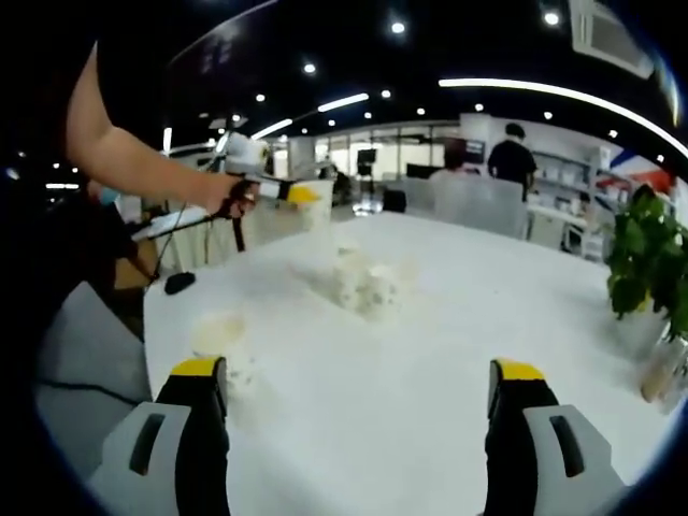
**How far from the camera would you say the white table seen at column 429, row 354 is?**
0.29 m

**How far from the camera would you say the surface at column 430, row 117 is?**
4.69 m

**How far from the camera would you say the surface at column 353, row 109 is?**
5.02 m

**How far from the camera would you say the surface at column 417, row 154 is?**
5.19 m

